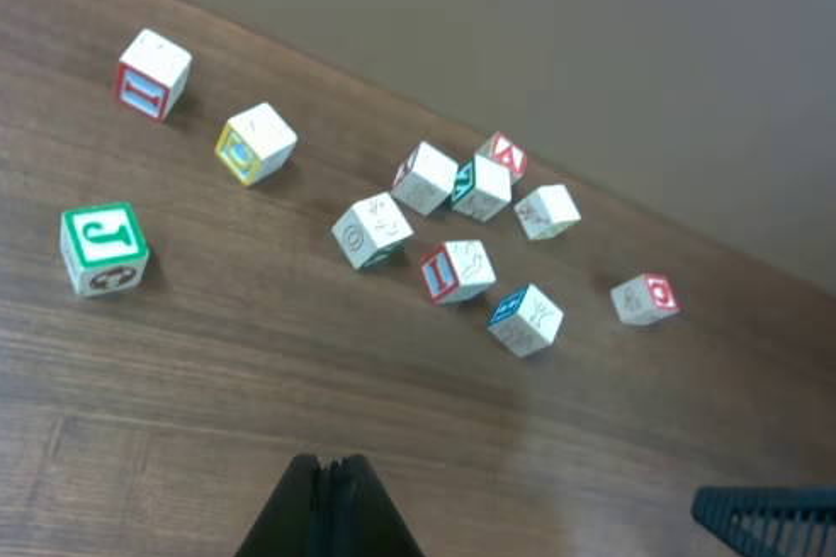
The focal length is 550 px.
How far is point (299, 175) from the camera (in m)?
0.346
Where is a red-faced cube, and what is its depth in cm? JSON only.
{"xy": [644, 298], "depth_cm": 41.1}
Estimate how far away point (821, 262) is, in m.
0.570
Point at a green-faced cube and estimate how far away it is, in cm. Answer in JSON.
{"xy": [104, 245], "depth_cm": 23.9}
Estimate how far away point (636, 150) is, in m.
0.457
